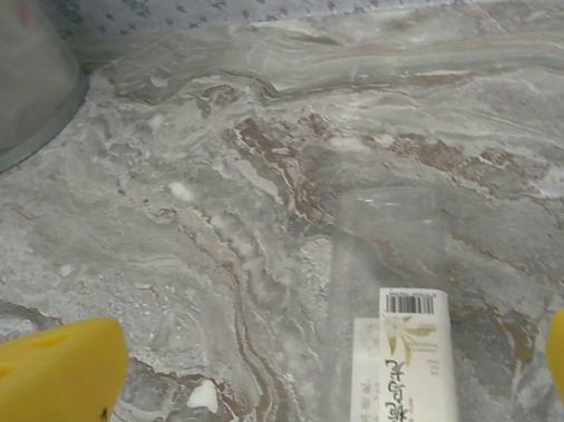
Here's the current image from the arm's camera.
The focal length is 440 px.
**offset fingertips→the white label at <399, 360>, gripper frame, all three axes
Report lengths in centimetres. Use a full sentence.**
The hand-frame displacement from the fingertips to the white label at <399, 360> is 3 centimetres to the right, 11 centimetres down and 9 centimetres forward.

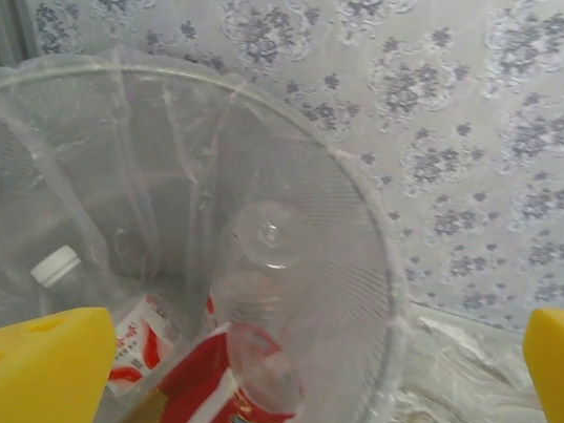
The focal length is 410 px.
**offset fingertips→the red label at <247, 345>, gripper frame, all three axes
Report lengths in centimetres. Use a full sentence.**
The hand-frame displacement from the fingertips to the red label at <247, 345> is 5 centimetres to the left, 14 centimetres down and 12 centimetres forward.

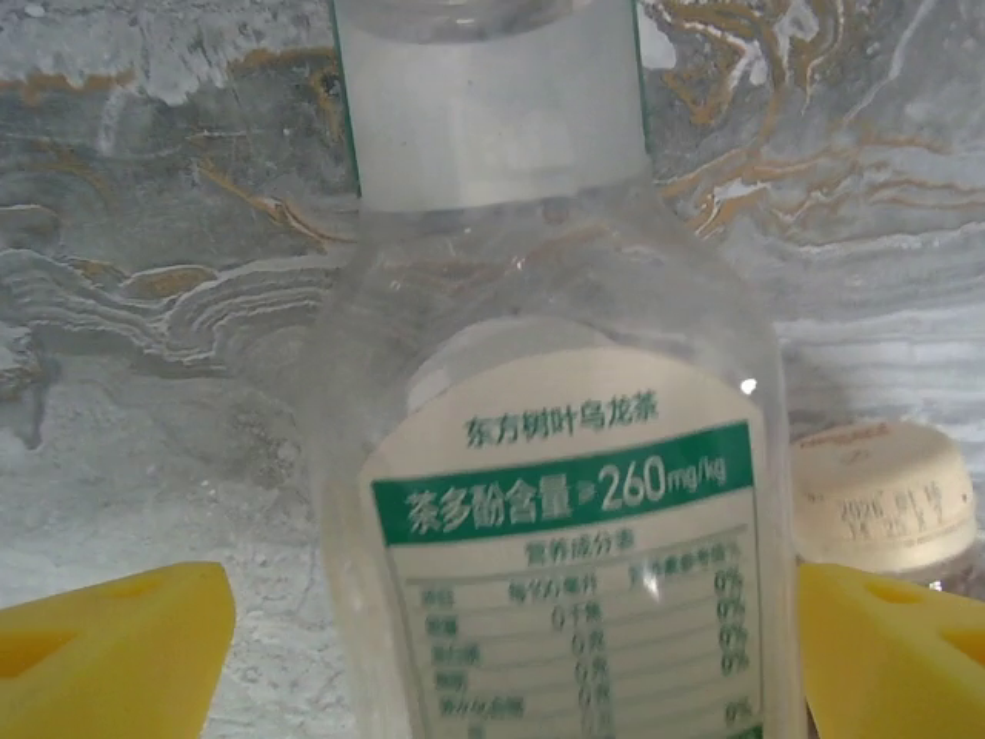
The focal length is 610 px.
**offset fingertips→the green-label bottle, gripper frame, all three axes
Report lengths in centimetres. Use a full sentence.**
The hand-frame displacement from the fingertips to the green-label bottle is 0 centimetres to the right, 5 centimetres up and 2 centimetres back.

